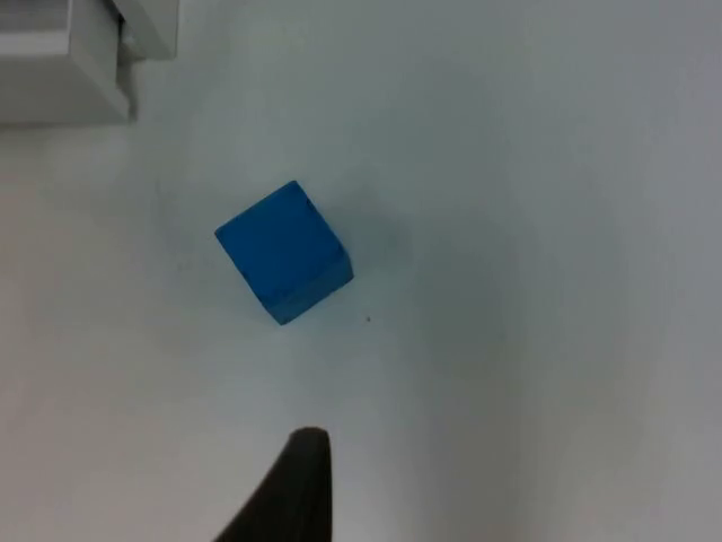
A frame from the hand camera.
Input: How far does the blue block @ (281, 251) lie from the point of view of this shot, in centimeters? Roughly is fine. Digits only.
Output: 34
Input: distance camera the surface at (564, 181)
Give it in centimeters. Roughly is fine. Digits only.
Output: 39
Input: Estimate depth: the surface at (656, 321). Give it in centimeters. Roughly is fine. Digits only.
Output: 37
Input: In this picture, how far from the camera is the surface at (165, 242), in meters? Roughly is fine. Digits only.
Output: 0.40
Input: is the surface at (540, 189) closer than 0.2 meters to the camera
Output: No
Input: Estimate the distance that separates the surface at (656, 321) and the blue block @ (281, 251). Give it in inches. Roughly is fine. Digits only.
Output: 8
